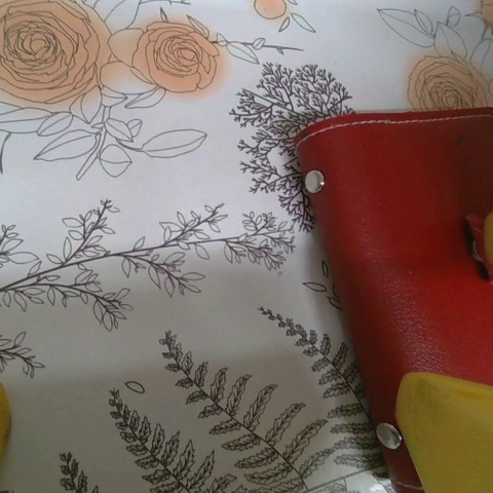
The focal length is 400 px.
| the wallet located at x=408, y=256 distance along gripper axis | 29 mm |
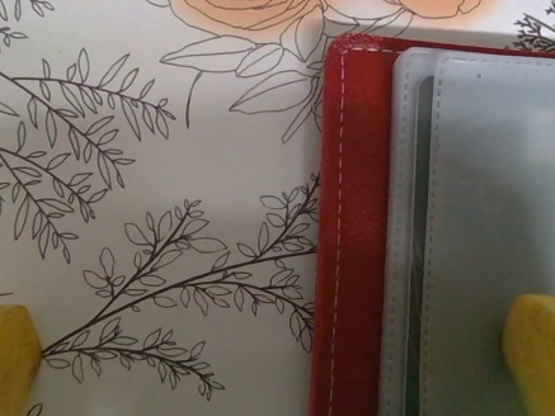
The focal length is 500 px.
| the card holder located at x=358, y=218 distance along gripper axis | 10 mm |
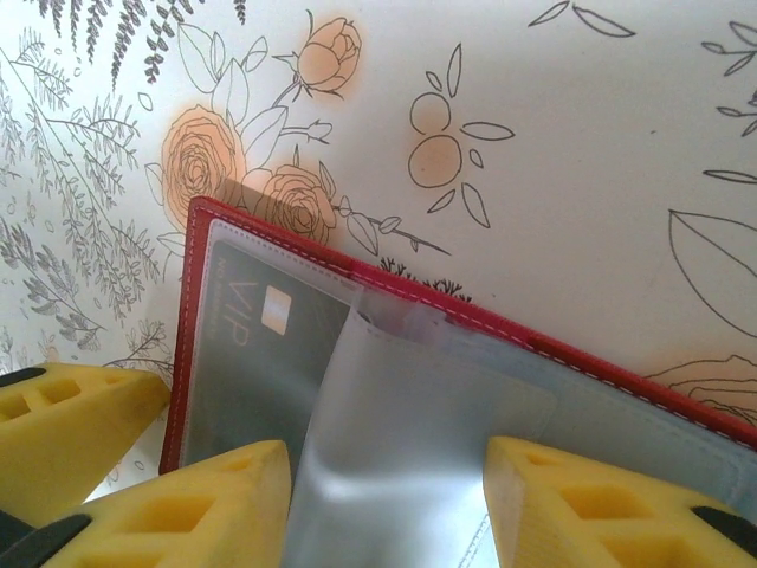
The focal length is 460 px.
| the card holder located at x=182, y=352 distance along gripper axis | 57 mm |
